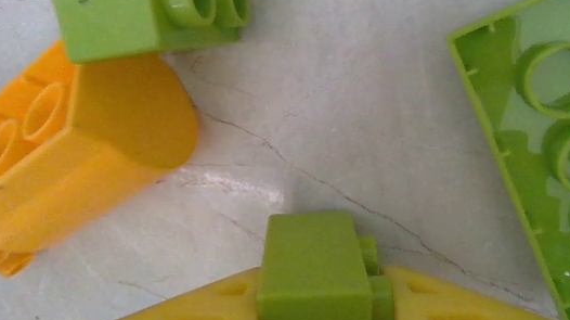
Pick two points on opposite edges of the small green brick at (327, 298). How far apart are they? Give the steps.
Real size ≈ 2.3 cm
Edge pixels: (257, 298), (392, 298)
Apparent size = 392 − 257 = 135 px
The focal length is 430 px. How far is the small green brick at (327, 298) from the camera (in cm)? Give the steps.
Depth = focal length × real size / apparent size = 430 × 2.3 / 135 = 7.3 cm
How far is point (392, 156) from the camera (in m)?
0.096
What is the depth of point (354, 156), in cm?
9.8
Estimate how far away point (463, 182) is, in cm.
9.3
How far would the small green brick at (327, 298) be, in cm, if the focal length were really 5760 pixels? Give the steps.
Depth = focal length × real size / apparent size = 5760 × 2.3 / 135 = 98.1 cm
